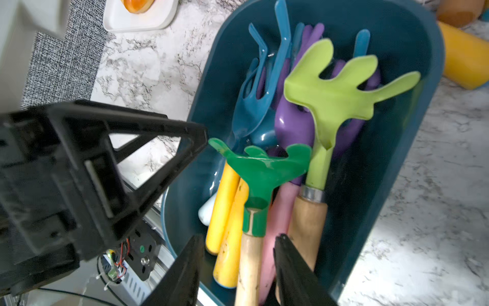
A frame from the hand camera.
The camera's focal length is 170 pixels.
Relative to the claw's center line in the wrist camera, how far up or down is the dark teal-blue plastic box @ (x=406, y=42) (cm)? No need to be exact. Up: 10 cm.
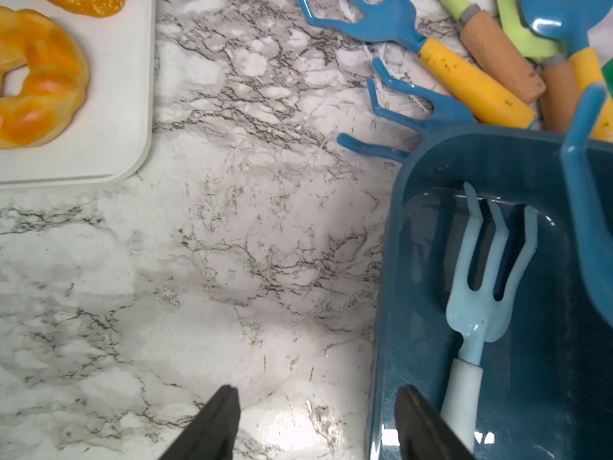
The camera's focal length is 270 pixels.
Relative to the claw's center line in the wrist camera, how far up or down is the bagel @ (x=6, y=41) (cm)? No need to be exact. Up: 12 cm.
